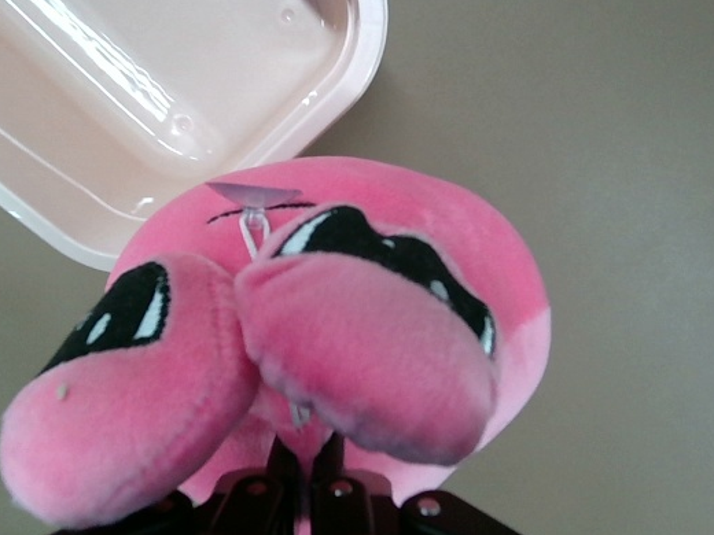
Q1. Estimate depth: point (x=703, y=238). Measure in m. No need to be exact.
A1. It's roughly 0.47 meters from the lens.

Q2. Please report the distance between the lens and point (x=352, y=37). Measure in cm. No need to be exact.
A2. Roughly 28 centimeters from the viewpoint.

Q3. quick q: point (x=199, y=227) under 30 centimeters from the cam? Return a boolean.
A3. True

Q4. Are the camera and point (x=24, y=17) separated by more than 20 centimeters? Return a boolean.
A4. True

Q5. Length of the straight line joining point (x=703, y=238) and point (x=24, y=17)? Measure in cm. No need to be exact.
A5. 58 centimeters

